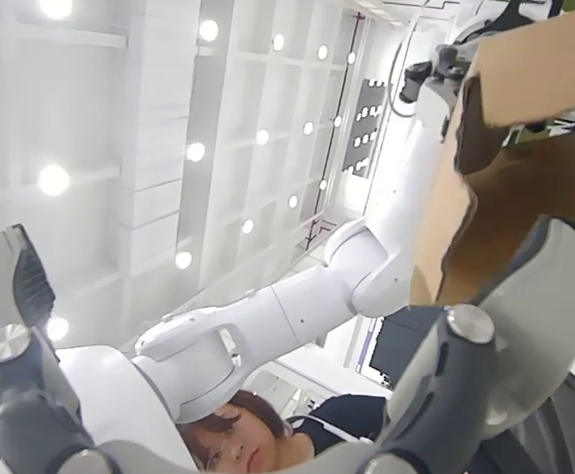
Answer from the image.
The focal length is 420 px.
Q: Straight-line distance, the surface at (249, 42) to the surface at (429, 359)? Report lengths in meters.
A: About 5.37 meters.
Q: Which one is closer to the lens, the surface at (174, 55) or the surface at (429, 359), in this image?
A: The surface at (429, 359), it seems.
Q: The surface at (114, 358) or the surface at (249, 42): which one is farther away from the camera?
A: It would be the surface at (249, 42).
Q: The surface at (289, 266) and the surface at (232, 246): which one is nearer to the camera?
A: The surface at (232, 246) is nearer.
